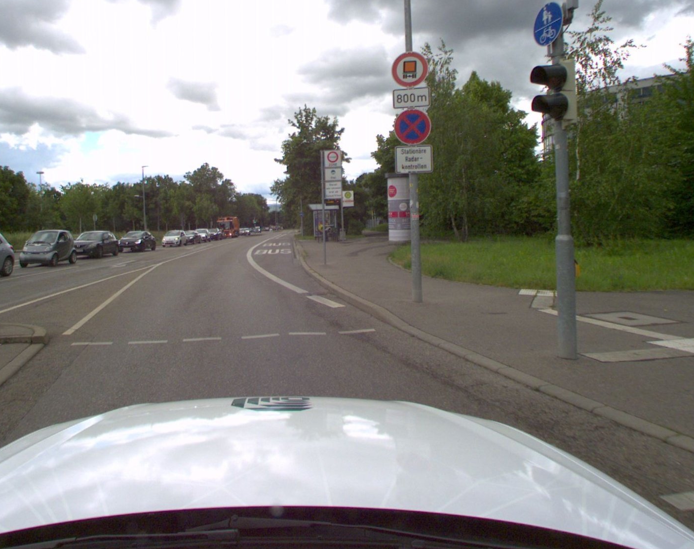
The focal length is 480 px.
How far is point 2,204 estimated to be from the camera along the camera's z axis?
130 ft

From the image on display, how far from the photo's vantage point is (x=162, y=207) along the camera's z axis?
165 feet

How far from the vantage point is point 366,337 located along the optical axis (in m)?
6.71

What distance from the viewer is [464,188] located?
24526 mm

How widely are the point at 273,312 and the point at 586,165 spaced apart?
44.6 ft

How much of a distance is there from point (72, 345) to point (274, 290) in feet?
17.7

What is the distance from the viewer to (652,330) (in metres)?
7.22

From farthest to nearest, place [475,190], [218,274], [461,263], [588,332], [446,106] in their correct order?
[475,190] → [446,106] → [218,274] → [461,263] → [588,332]

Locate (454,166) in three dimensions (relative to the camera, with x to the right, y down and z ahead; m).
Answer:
(4.75, -5.00, 22.95)

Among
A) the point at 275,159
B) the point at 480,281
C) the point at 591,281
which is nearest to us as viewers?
the point at 591,281

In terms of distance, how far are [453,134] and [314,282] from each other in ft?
44.2

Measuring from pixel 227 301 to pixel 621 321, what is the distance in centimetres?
655

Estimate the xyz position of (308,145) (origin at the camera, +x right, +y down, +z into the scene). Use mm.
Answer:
(-3433, -10571, 39039)

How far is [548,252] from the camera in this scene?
15.5 metres

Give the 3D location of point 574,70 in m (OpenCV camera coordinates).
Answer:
(2.15, -1.97, 4.91)

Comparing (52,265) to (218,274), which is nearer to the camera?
(218,274)

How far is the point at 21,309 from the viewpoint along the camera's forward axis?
849 cm

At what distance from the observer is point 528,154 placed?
34.3m

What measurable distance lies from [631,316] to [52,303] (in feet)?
33.8

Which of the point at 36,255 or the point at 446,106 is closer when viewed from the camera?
the point at 36,255

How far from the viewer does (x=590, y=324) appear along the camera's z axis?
7.60 m

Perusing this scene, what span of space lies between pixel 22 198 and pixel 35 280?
129 ft

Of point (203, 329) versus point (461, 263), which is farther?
point (461, 263)
